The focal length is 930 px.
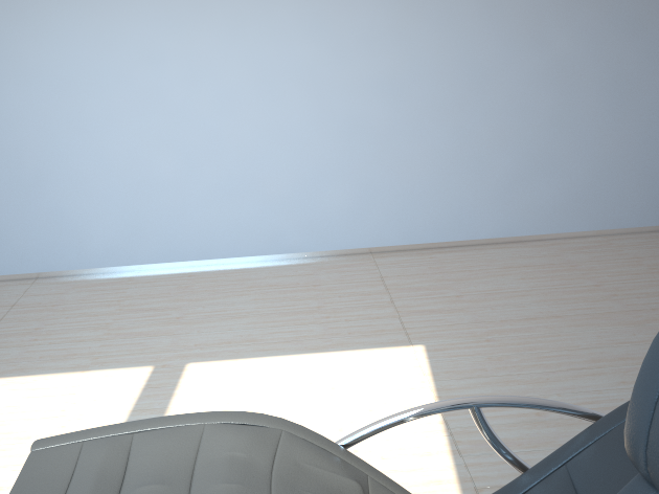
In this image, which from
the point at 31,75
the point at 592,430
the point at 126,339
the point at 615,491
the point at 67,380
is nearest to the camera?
the point at 615,491

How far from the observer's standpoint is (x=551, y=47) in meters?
6.38

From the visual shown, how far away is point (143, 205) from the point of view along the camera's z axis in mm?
6462

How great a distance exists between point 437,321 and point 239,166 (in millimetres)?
2029

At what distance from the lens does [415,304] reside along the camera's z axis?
5475 mm

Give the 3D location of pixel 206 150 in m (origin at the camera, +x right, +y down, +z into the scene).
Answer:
(-0.85, -0.67, 6.40)

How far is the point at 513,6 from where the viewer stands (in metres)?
6.30

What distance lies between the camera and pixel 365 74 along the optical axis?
6343 mm

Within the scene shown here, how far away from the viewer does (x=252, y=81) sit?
6.30 meters

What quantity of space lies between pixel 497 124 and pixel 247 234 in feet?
6.30

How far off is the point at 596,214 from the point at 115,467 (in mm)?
5150

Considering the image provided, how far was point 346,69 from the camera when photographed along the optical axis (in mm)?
6324

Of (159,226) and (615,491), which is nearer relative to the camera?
(615,491)

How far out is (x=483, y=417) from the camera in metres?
2.53

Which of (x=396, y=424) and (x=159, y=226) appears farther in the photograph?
(x=159, y=226)

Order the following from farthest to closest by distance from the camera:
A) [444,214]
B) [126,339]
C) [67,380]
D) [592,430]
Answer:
1. [444,214]
2. [126,339]
3. [67,380]
4. [592,430]

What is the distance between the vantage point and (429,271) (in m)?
6.11

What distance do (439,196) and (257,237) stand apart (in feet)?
4.34

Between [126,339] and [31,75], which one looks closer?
[126,339]

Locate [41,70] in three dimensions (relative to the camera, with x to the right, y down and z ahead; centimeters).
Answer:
(-195, -119, 619)

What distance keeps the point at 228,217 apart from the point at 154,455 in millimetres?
4345

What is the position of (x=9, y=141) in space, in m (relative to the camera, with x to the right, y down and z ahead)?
(-2.19, -0.72, 6.29)

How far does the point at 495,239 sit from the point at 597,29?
5.27ft
